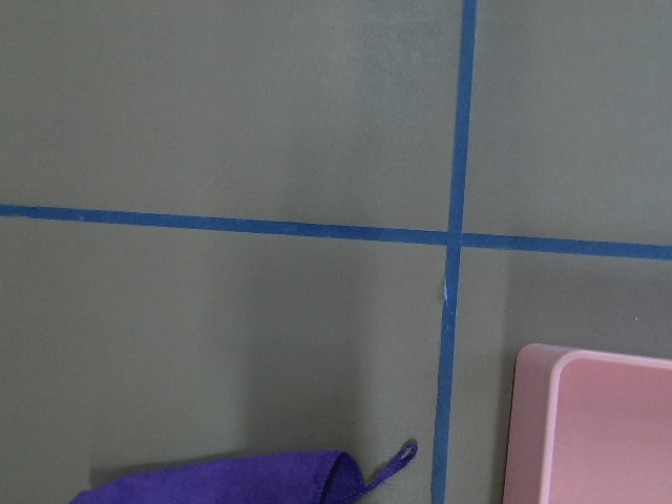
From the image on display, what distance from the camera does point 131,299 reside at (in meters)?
0.378

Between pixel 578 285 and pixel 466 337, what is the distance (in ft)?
0.282

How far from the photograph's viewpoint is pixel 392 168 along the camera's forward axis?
0.360 m

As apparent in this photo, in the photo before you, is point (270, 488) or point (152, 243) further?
point (152, 243)

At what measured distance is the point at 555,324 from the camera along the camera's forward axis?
0.342m

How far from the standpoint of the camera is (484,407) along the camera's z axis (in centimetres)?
34.5

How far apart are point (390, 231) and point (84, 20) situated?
302 mm

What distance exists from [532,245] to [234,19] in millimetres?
284

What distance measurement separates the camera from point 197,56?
1.250 feet

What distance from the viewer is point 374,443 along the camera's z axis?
1.158ft

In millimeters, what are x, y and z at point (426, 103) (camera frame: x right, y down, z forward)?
(66, -109, 360)

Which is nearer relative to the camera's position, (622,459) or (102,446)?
(622,459)

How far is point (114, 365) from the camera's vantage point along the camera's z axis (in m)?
0.377

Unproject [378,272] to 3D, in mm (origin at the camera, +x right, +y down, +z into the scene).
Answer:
(30, 16, 358)

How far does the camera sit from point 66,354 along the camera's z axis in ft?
1.251

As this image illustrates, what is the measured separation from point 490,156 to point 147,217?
0.264 m

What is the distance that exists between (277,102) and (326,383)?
0.216 meters

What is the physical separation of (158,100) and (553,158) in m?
0.303

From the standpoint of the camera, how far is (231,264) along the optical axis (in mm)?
370

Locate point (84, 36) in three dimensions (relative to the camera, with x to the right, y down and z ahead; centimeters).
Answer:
(-20.5, -17.4, 39.3)
